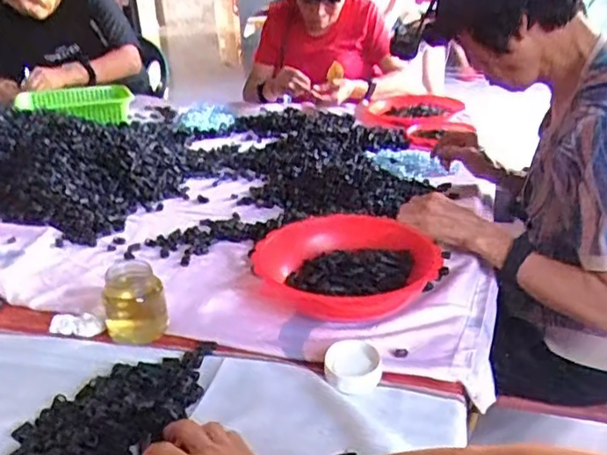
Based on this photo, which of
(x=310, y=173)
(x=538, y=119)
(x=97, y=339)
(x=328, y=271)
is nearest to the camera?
(x=97, y=339)

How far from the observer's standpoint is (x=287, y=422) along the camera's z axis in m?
0.630

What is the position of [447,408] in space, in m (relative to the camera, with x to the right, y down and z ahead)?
(0.148, 0.186, 0.637)

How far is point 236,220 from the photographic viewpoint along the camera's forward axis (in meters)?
1.041

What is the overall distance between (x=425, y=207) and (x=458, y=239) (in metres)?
0.068

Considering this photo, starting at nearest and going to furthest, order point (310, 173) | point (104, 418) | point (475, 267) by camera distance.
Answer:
point (104, 418) < point (475, 267) < point (310, 173)

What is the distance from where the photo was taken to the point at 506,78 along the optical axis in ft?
3.124

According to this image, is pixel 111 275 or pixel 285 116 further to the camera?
pixel 285 116

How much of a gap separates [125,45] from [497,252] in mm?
1240

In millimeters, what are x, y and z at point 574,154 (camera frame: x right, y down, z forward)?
(373, -101, 851)

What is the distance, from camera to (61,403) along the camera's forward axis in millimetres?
650

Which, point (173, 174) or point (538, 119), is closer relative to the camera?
point (173, 174)

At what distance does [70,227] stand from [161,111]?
636 mm

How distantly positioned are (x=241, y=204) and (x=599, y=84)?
598 millimetres

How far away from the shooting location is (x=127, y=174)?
44.97 inches

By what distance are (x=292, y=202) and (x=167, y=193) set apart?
0.239 metres

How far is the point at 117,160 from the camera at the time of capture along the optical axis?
1.165 meters

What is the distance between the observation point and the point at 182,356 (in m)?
0.721

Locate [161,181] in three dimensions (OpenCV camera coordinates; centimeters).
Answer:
(-26.6, -8.6, 116.0)

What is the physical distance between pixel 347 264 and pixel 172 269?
26.3cm

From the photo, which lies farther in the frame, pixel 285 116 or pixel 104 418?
pixel 285 116

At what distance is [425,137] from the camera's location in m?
1.387

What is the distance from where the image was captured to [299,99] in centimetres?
155.1
